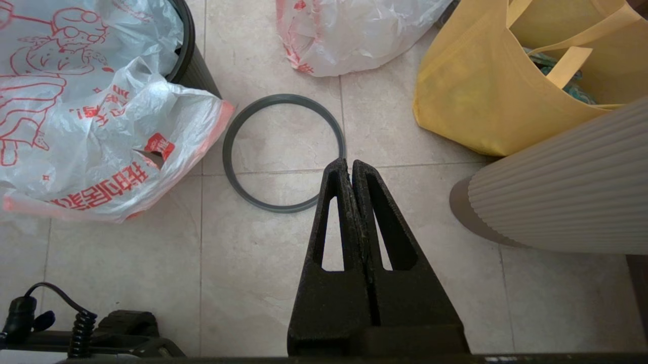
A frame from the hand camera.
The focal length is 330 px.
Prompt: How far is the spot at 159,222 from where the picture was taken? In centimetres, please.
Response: 64.1 cm

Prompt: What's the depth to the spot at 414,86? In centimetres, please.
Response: 70.3 cm

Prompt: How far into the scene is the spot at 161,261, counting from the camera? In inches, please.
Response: 24.7 in

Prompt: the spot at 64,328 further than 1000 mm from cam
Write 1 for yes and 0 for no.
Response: 0

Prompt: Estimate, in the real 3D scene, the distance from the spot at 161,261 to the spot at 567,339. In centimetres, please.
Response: 80.8 cm

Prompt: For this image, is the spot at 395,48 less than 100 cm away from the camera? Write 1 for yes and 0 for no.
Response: 1

